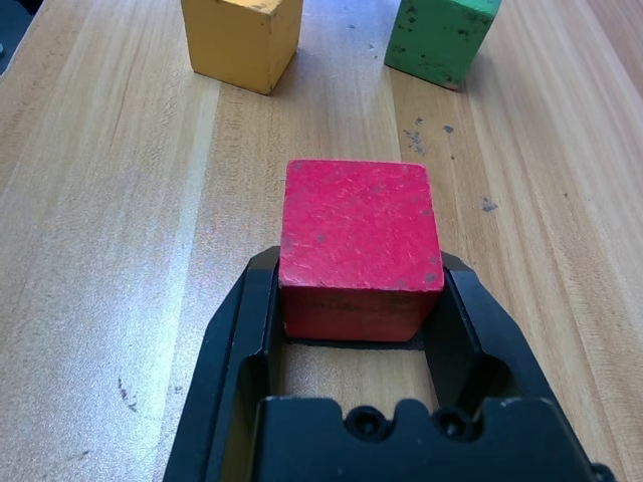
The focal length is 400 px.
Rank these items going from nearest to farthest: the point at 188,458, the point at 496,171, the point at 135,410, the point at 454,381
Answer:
the point at 188,458 → the point at 454,381 → the point at 135,410 → the point at 496,171

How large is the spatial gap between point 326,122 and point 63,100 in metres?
0.111

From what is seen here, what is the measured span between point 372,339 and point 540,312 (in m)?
0.065

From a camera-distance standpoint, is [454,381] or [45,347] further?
[45,347]

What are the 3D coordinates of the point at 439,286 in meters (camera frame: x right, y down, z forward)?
(0.029, 0.011, 0.095)

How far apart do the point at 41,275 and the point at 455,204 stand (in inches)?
6.00

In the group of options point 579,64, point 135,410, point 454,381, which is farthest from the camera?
point 579,64

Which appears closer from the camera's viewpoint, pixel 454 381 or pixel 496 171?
pixel 454 381

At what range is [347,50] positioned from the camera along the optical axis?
0.202m

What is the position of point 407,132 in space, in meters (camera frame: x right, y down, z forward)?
(0.041, -0.049, 0.178)

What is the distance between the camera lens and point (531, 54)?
21.8cm

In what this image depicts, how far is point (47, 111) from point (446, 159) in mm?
169

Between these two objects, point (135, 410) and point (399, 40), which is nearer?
point (135, 410)

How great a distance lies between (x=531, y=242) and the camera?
6.15 inches

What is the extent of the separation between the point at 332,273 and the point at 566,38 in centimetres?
23.2

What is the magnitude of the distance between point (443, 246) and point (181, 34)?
0.528ft

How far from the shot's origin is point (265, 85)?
0.574ft

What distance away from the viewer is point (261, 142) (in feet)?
0.545

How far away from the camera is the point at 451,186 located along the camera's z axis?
166mm

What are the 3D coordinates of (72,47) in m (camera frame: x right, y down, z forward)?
(-0.113, -0.089, 0.181)

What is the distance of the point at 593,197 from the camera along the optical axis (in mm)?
171

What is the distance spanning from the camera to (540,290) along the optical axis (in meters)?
0.146

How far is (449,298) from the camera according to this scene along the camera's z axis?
0.316 feet
